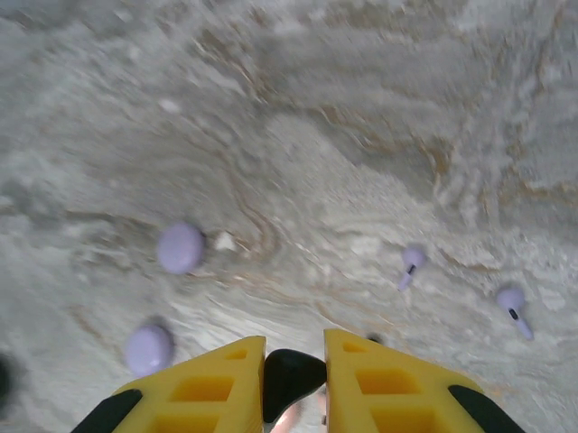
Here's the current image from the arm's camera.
**Give me the range from the camera to the black earbud located at x=289, y=379. Give it in centimetres. Roughly is fine. Write numbers in words.**
Nine centimetres.

**What distance separates the point at x=382, y=362 from the camera (centimetres)? Roughly is fine. Write numbers in words.**
Seven centimetres.

**From the camera, how far is the point at x=498, y=24 (centimetres)? Roughly is fine. Write numbers in words.**
Twenty-seven centimetres.

**Given the point at x=101, y=134 and the point at x=528, y=288, return the one farther from the camera.**
The point at x=101, y=134.

**What distance separates the black earbud located at x=289, y=379 from the point at x=231, y=389 (centimetres)? Roughly is fine. Write numbers in words.**
Three centimetres.

